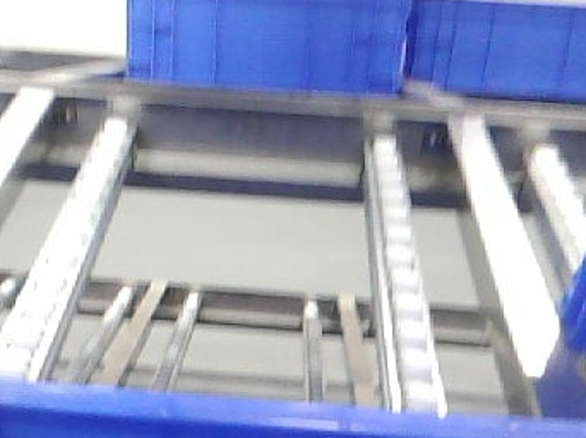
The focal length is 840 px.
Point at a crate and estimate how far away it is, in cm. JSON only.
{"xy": [204, 28], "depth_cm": 114.1}
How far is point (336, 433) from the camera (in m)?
0.320
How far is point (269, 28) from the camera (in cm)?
113.4
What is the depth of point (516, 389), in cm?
57.5
